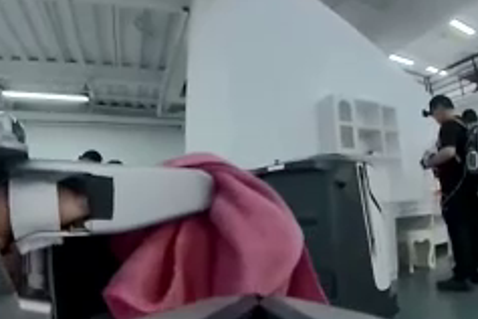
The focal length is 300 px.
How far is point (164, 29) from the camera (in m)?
2.916
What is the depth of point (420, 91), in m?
4.147
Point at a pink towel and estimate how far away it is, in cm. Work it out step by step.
Location: (245, 245)
Edges: (114, 241), (297, 224)
Apparent span = sqrt((297 - 114)^2 + (241 - 224)^2) = 184 px
Real span ≈ 10.4 cm
Depth = focal length * real span / apparent span = 300 * 10.4 / 184 = 17.0 cm
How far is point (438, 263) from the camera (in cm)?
295.6
